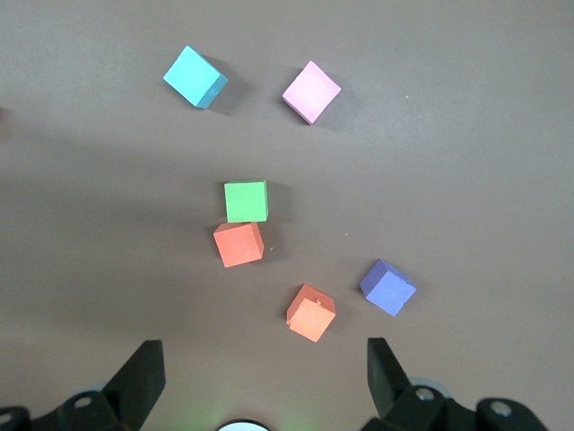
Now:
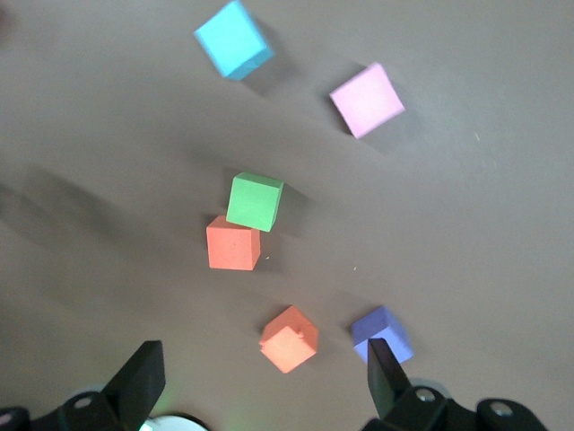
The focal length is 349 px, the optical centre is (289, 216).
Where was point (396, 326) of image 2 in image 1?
[396, 270]
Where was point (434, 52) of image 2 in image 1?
[352, 42]
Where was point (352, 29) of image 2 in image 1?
[284, 42]
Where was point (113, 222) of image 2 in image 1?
[131, 259]
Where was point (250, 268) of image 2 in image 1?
[259, 256]
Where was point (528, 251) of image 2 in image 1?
[479, 175]
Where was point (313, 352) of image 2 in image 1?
[333, 315]
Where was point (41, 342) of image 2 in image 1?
hidden
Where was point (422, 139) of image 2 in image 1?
[365, 111]
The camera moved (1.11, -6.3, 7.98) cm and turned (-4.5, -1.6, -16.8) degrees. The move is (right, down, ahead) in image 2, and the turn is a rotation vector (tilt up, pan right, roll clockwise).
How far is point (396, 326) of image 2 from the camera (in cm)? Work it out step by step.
Same point in image 1: (396, 270)
Lens distortion: small
Corrected for the turn = (396, 270) rotated by (4.5, 1.6, 16.8) degrees = (389, 273)
Disparity in y = 273 - 326 = -53 px
Pixels from centre = 273 - 216 = 57 px
Depth = (focal length * move down - pixels from centre * move ahead) / disparity = (349 * (-6.3) - 57 * 7.98) / (-53) = (-2198.7 - 454.86) / (-53) = -2653.56 / (-53) = 50.1 cm
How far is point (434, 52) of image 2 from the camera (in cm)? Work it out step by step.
Same point in image 1: (352, 42)
Lens distortion: small
Corrected for the turn = (352, 42) rotated by (4.5, 1.6, 16.8) degrees = (419, 34)
Disparity in y = 34 - 52 = -18 px
Pixels from centre = 34 - 216 = -182 px
Depth = (focal length * move down - pixels from centre * move ahead) / disparity = (349 * (-6.3) - (-182) * 7.98) / (-18) = (-2198.7 - (-1452.36)) / (-18) = -746.34 / (-18) = 41.5 cm
